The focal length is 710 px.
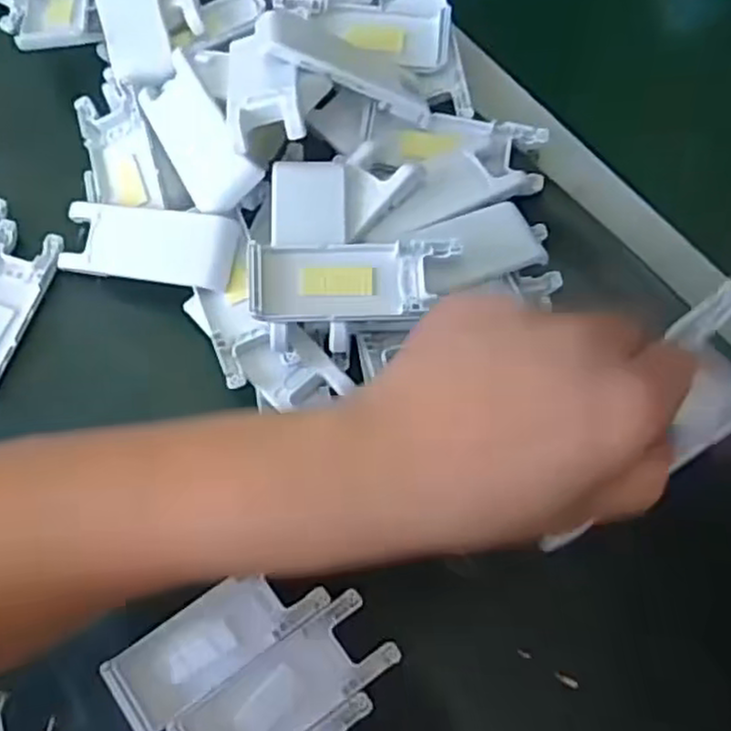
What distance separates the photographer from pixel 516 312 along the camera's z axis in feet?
0.697

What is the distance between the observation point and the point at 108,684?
30.6 centimetres

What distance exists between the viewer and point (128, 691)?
12.05 inches

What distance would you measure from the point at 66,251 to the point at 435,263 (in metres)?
0.208

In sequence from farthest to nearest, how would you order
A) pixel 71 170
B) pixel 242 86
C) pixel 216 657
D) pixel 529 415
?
pixel 71 170 → pixel 242 86 → pixel 216 657 → pixel 529 415

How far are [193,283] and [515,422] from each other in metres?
0.227

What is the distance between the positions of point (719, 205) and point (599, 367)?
991mm

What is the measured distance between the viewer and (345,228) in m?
0.374

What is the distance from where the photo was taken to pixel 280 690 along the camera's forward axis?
1.041ft

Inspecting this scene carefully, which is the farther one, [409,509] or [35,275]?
[35,275]

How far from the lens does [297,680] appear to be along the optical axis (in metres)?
0.319

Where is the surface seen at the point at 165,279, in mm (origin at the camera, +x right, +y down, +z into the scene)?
(-109, -45, 375)

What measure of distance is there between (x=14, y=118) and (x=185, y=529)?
0.340 m

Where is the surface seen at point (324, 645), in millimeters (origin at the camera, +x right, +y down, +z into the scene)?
(-20, 132, 324)

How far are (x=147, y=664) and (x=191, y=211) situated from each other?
0.230 meters

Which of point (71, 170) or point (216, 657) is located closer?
point (216, 657)

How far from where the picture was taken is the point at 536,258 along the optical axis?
1.257ft

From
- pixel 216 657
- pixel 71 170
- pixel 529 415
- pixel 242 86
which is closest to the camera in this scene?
pixel 529 415

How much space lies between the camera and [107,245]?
0.382 meters

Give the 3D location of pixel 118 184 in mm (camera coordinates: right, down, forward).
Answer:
(-146, -104, 407)

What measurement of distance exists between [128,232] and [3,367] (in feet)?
0.328

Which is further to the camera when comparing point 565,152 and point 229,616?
point 565,152

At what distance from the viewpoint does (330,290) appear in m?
0.354
